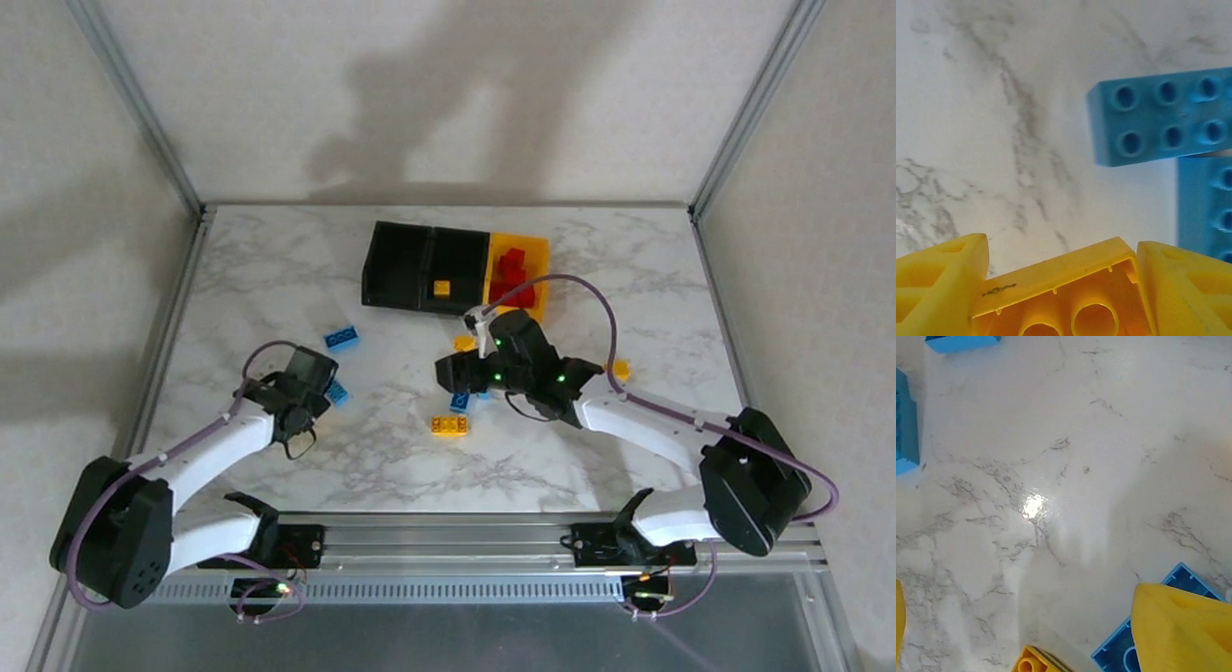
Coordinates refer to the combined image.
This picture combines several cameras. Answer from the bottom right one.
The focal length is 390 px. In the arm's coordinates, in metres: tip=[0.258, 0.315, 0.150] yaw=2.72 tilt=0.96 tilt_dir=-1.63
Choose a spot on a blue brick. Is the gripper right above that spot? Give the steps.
Blue brick: at (1120, 651)
Going straight down, the gripper lands at: (1135, 619)
Gap right in the picture: about -0.005 m
Gap up in the picture: about -0.015 m
Picture right, in the arm's axes = (cos(yaw), sin(yaw)) = (cos(2.72), sin(2.72)) = (-0.912, 0.409)
Picture up, in the arm's axes = (-sin(yaw), cos(yaw)) = (-0.409, -0.912)
Move = gap right * picture right + gap up * picture up = -0.005 * (-0.912, 0.409) + (-0.015) * (-0.409, -0.912) = (0.011, 0.012) m
Goal = tip + move = (0.258, 0.315) + (0.011, 0.012) = (0.269, 0.327) m
Distance to move = sqrt(0.011^2 + 0.012^2) = 0.016 m
Lined up (within 0.02 m)? 0.016 < 0.02, so yes
